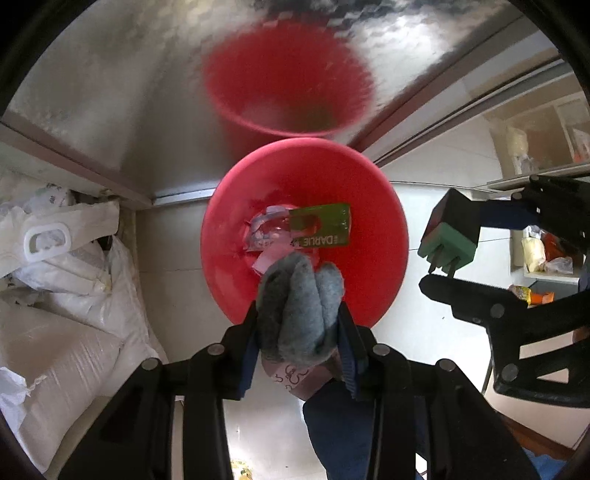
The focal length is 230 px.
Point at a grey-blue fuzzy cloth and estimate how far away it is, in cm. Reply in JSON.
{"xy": [298, 302], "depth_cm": 9.4}
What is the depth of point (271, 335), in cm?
9.3
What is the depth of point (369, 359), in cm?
6.7
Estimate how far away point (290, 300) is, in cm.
9.6
